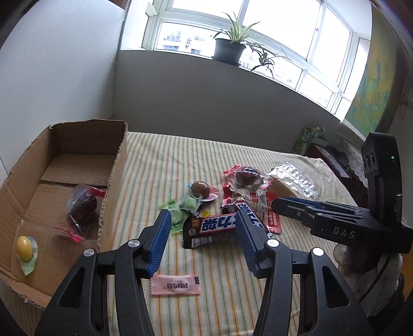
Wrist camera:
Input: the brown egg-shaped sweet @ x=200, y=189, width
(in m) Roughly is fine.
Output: roughly 0.03 metres
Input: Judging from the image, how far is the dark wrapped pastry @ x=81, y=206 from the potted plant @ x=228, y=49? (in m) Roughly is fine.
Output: roughly 0.75 metres
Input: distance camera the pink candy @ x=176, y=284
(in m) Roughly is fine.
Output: roughly 0.12 metres
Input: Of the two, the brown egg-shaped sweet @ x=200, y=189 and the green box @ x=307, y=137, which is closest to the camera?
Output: the brown egg-shaped sweet
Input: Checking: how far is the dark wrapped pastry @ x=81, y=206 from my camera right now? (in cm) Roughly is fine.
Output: roughly 13 centimetres
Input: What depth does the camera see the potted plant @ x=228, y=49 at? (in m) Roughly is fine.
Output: roughly 0.54 metres
